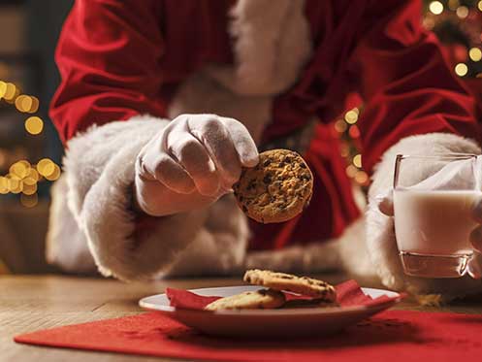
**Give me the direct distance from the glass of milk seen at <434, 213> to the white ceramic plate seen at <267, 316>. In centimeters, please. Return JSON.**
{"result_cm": 22.2}

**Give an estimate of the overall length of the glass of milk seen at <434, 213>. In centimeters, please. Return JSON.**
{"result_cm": 10.3}

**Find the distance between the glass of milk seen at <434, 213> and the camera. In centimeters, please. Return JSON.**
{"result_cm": 102.1}

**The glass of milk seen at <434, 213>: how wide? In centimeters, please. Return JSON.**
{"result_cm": 6.6}

